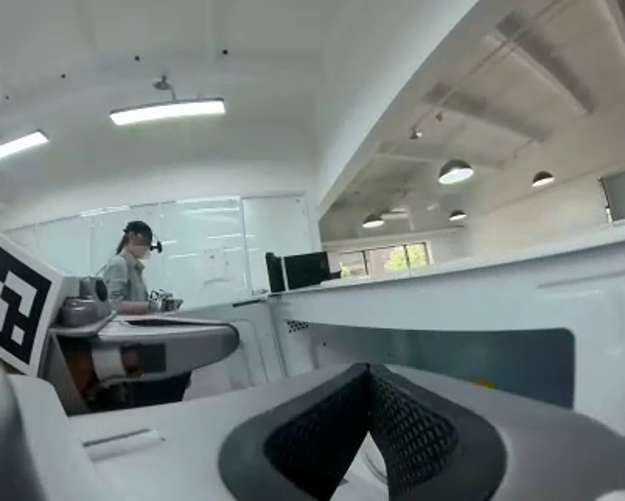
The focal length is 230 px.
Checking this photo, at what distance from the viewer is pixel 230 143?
125.72 inches

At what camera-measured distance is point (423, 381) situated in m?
0.080

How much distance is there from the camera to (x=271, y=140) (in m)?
3.272

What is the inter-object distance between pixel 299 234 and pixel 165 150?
7.378 ft

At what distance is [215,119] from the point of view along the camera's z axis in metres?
3.060

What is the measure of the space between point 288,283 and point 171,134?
3023 millimetres

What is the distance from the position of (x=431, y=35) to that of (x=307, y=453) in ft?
5.319

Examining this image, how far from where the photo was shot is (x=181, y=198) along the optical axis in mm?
3148

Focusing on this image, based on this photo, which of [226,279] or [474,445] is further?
[226,279]

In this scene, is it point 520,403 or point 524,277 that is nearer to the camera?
point 520,403

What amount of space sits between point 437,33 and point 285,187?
8.879 ft

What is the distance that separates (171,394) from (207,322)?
0.078 metres

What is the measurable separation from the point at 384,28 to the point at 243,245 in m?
2.963

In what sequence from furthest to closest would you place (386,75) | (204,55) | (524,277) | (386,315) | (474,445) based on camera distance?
(204,55) > (386,75) > (386,315) > (524,277) > (474,445)

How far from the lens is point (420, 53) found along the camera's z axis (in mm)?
1007

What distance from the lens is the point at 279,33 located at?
1.915m

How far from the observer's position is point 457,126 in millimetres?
2912

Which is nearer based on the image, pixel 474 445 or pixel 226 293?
pixel 474 445

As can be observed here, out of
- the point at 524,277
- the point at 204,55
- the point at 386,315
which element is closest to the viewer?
the point at 524,277

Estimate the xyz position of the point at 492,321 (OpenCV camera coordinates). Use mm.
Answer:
(84, 35, 89)

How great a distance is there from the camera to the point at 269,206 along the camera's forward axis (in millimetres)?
3386

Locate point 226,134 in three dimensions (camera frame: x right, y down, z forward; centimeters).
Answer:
(-127.2, -160.6, 316.5)

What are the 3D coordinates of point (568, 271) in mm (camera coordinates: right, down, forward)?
(97, 9, 57)
